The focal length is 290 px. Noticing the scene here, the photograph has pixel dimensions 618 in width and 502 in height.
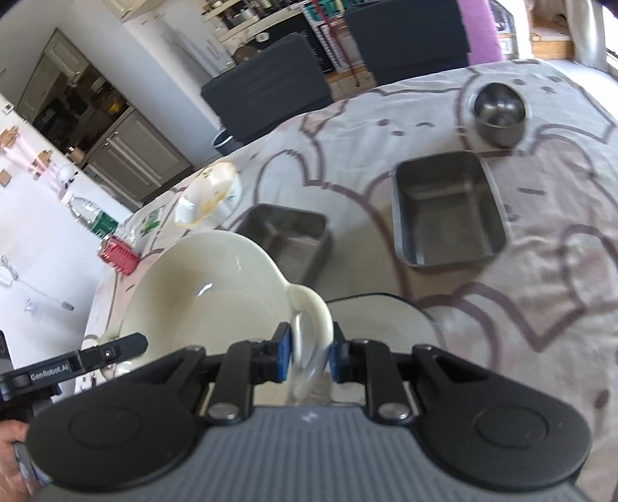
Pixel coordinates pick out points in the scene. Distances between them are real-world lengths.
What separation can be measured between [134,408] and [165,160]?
2745 millimetres

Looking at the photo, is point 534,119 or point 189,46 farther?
point 189,46

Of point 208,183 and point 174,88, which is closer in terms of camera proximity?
point 208,183

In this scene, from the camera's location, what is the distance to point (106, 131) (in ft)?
6.192

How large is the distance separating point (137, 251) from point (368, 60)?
36.24 inches

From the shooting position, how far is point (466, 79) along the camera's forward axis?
0.383m

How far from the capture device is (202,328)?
0.193m

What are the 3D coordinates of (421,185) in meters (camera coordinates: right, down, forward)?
(0.131, -0.089, 0.308)

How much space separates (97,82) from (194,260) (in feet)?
8.393

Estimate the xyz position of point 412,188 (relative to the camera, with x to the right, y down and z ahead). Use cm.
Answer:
(12.0, -8.6, 31.2)

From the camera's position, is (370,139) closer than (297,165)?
Yes

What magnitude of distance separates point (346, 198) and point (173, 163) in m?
2.480

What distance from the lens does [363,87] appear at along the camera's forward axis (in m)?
1.764

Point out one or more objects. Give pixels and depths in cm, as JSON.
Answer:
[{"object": "steel trays", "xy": [448, 209], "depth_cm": 29.4}, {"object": "cream bowl", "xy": [205, 294], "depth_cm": 20.2}]

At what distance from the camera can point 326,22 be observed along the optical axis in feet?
4.439

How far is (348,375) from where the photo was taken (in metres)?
0.095

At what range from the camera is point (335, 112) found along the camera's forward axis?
0.494 metres

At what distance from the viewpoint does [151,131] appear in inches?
78.69
